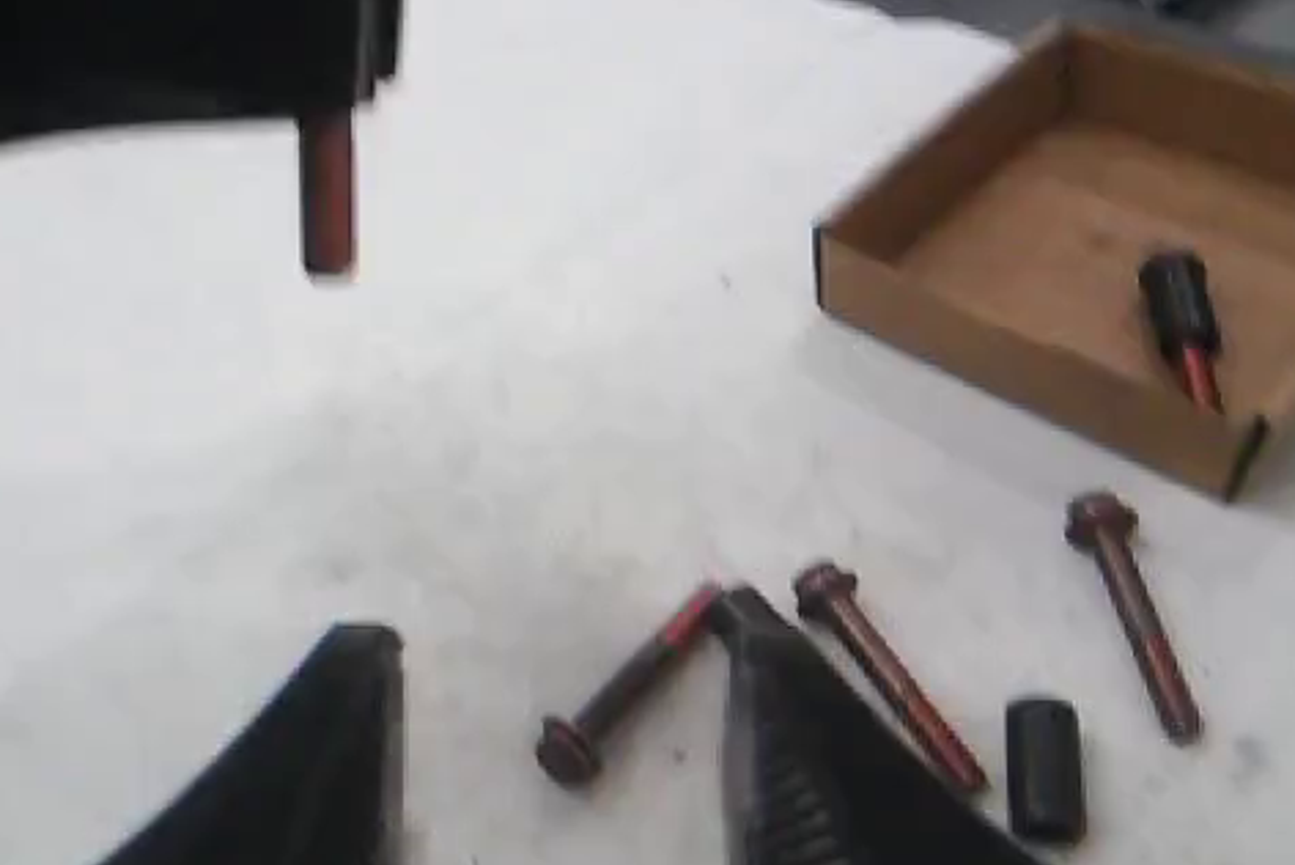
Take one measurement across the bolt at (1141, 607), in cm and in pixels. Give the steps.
Physical size ≈ 6.9 cm
Edge pixels: (1086, 496), (1200, 724)
Size in pixels = √((1200 - 1086)² + (724 - 496)²) = 255 px
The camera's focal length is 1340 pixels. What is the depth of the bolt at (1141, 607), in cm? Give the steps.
Distance = focal length × physical size / size in pixels = 1340 × 6.9 / 255 = 36.3 cm
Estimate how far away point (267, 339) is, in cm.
51.5
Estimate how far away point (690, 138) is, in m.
0.570
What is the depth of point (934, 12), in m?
0.613
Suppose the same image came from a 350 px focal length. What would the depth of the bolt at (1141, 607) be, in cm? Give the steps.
Distance = focal length × physical size / size in pixels = 350 × 6.9 / 255 = 9.5 cm
